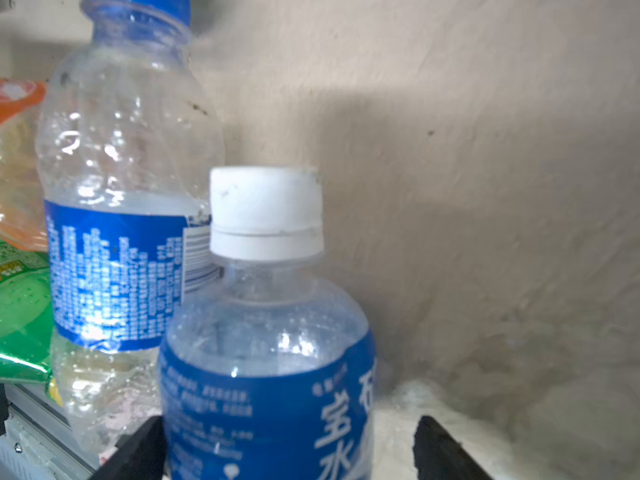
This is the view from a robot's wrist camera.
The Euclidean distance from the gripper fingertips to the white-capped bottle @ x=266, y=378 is 3.8cm.
